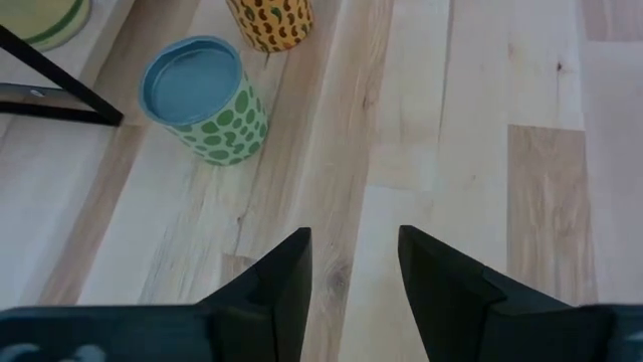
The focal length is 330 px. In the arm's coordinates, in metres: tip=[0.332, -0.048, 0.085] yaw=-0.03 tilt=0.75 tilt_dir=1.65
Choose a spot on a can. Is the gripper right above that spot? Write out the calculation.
Can: at (206, 101)
Going straight down, the gripper lands at: (359, 277)
Offset right in the picture ≈ -0.085 m
Offset up in the picture ≈ 0.096 m
Picture right, in the arm's axes = (cos(yaw), sin(yaw)) = (cos(-0.03), sin(-0.03)) = (1.000, -0.030)
Picture up, in the arm's axes = (-sin(yaw), cos(yaw)) = (0.030, 1.000)
Move = offset right × picture right + offset up × picture up = -0.085 × (1.000, -0.030) + 0.096 × (0.030, 1.000) = (-0.082, 0.099) m
New position = tip + move = (0.332, -0.048) + (-0.082, 0.099) = (0.250, 0.051) m
Length of the move = √((-0.082)² + 0.099²) = 0.129 m
Lined up (within 0.02 m)? 0.129 ≥ 0.02, so no
